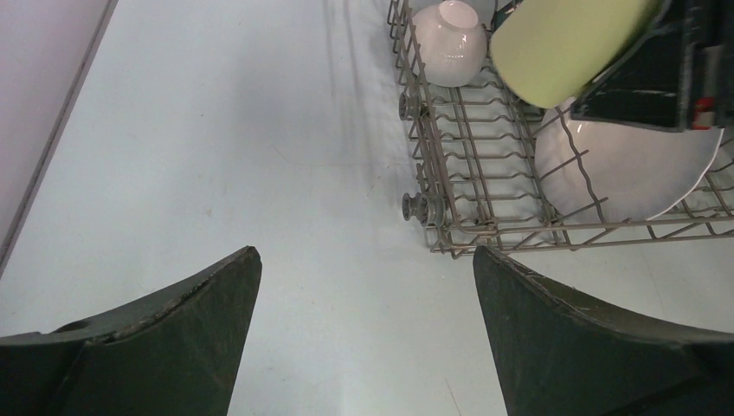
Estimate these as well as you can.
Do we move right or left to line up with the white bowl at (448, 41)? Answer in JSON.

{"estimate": "right"}

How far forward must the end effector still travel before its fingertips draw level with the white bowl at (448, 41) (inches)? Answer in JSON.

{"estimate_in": 14.4}

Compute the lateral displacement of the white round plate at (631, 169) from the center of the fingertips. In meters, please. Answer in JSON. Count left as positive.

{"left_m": -0.269}

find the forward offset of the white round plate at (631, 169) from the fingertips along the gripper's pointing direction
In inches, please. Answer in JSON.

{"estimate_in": 7.3}

